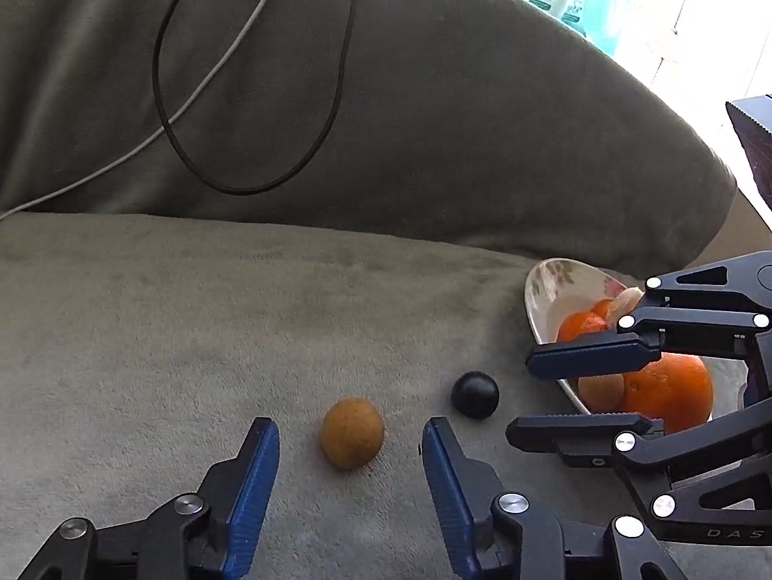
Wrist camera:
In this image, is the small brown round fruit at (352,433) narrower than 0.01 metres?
No.
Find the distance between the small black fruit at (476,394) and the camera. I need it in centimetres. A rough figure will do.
18 centimetres.
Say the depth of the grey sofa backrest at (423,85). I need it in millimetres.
219 millimetres.
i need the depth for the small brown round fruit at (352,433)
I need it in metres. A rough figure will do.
0.15 metres.
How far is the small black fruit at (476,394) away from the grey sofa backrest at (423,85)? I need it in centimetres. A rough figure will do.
19 centimetres.
